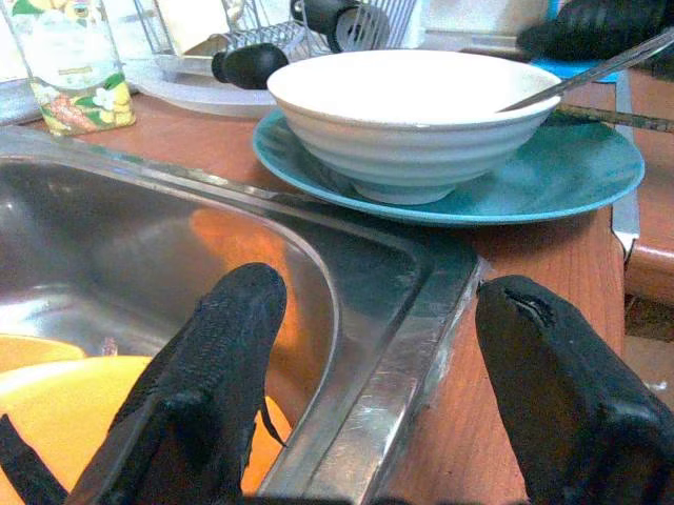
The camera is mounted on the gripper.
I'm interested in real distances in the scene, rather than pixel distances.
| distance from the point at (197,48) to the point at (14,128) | 20.9 cm |
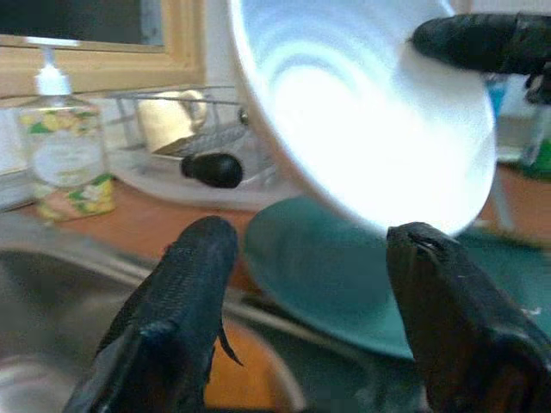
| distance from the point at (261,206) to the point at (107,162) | 17.9 cm |
